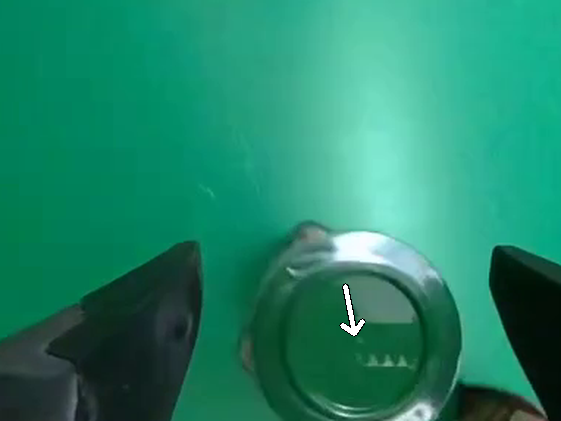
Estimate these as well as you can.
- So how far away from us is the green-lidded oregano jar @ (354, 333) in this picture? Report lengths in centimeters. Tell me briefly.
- Approximately 9.6 cm.
